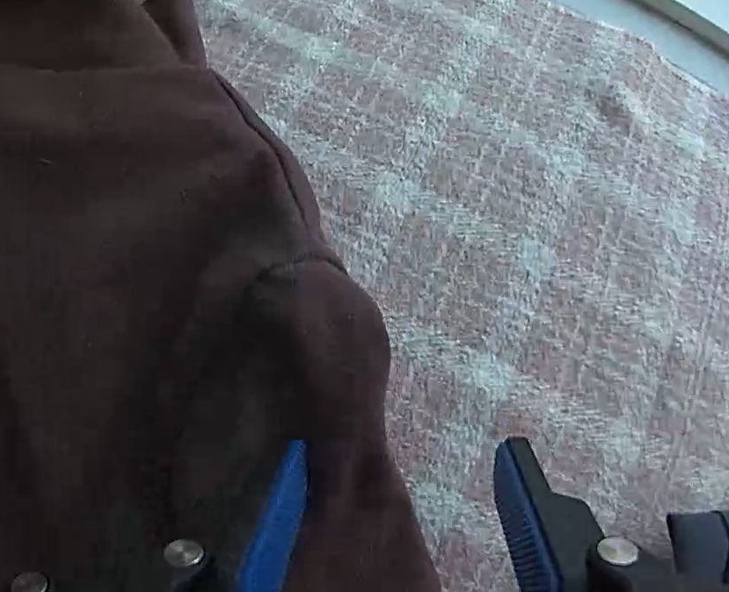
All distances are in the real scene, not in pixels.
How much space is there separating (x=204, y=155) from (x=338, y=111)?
0.065m

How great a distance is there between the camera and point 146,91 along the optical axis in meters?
0.164

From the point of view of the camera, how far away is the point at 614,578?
67 millimetres

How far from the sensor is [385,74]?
0.212 metres

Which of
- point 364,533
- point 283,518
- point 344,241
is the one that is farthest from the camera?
point 344,241

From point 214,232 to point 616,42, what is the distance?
207mm

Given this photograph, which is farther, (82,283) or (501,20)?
(501,20)

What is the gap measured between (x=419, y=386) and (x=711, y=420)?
116mm

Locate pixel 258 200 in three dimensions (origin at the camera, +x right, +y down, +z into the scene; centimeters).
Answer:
(-3.2, -2.9, 16.2)

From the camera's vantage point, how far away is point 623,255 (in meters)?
0.192

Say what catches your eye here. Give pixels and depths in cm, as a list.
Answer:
- bare blanket (573, 216): 19.6 cm

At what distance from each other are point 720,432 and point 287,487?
0.169 m

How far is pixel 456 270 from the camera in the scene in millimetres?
189

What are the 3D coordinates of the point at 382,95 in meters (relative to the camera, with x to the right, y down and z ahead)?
(0.007, -0.081, 0.209)

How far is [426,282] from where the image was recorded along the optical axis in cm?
18.7

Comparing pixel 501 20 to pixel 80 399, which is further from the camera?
pixel 501 20

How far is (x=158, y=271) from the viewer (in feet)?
0.518

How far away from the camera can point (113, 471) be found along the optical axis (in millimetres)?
150
